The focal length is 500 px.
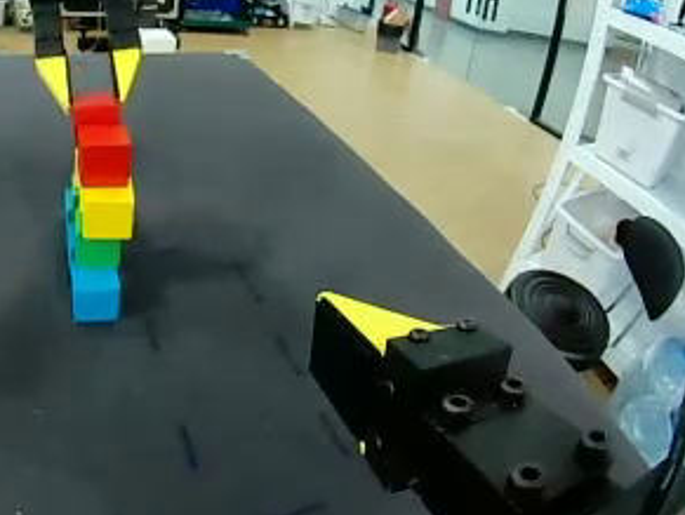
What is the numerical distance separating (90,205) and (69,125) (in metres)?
0.307

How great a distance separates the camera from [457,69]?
4.102 m

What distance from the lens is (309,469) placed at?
0.882 ft

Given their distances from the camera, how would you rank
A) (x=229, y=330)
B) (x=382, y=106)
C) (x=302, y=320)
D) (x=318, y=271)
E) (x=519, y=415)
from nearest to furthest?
(x=519, y=415), (x=229, y=330), (x=302, y=320), (x=318, y=271), (x=382, y=106)

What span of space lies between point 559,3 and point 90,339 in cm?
380.1

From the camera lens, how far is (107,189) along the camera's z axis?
0.886 feet

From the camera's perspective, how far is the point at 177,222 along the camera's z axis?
412 mm

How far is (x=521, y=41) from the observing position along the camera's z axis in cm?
349.5

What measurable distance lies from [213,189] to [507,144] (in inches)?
113.03

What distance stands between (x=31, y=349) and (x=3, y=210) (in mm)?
164

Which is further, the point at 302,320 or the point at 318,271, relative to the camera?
the point at 318,271

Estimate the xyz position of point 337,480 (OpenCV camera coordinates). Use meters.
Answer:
(0.008, 0.128, 0.268)

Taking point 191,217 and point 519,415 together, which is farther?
point 191,217

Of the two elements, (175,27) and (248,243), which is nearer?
(248,243)

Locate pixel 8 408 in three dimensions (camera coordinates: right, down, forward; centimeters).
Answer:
(-17.3, 9.7, 22.7)

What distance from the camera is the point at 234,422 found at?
27.9 centimetres

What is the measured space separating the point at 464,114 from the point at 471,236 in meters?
1.539

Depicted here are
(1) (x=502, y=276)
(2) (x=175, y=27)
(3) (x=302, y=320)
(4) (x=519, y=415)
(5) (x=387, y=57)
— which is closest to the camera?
(4) (x=519, y=415)

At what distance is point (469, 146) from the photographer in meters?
2.847

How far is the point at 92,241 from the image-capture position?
0.280 meters

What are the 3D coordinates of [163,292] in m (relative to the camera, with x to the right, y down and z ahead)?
(-0.126, 0.028, 0.342)

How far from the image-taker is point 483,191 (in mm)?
2422

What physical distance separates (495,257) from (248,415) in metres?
1.835
